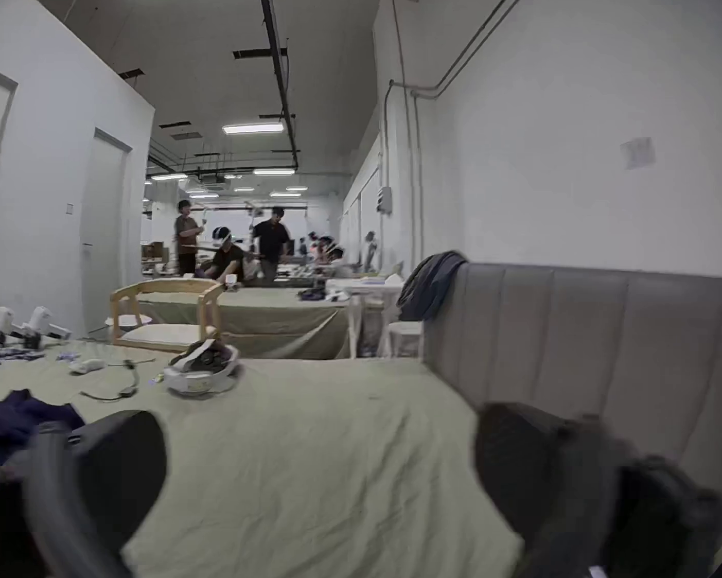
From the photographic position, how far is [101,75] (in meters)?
1.717

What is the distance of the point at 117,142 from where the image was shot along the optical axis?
7.920 ft

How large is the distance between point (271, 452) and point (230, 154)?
8409 mm

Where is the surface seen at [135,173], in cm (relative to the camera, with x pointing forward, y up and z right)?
(290.3, 153.9, -298.9)

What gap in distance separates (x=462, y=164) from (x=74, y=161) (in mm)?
4307

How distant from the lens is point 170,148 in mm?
6576

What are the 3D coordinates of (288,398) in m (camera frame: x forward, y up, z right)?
(0.755, -0.304, -0.192)

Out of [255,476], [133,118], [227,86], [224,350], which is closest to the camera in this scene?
[255,476]

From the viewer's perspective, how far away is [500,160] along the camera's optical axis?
96.39 inches

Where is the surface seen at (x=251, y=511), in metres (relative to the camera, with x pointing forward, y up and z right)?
(0.348, -0.349, -0.153)

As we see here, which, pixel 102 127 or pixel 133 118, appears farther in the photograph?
pixel 133 118

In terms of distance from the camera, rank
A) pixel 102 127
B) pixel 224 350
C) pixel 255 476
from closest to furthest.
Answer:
pixel 255 476 < pixel 224 350 < pixel 102 127

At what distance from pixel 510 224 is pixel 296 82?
232.38 inches

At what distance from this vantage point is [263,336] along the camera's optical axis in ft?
6.768

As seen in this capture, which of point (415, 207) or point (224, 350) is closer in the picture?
point (224, 350)

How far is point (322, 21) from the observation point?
12.467ft

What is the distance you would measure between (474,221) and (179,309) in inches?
118.82

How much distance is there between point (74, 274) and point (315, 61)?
5931 mm

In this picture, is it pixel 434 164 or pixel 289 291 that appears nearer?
pixel 289 291

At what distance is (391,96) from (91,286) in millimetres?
4715

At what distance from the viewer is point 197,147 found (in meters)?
6.717

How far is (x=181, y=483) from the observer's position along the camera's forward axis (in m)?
0.365

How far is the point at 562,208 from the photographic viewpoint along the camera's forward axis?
5.795 ft
